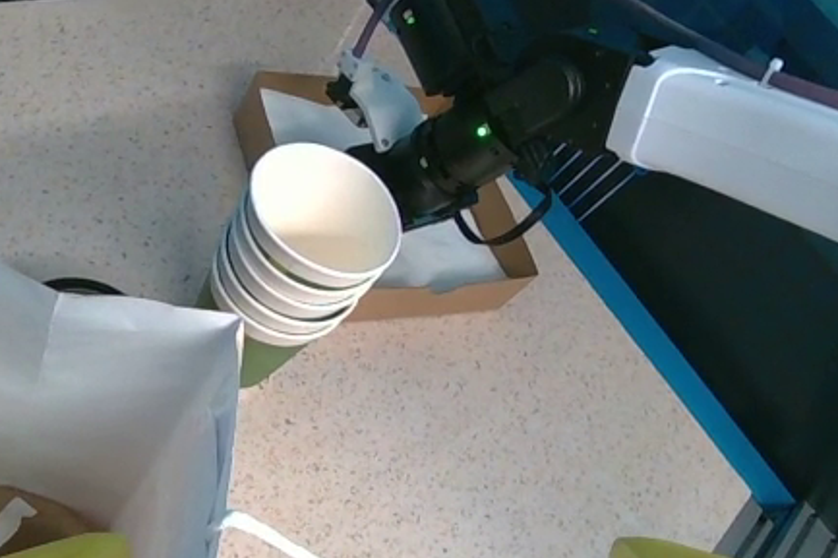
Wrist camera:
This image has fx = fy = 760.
Camera-to-top cup near (322, 212) range, in centimeters?
Approximately 43.0 cm
Could you tell me whether the top cup near (322, 212) would fit into a gap 4 cm wide?
No
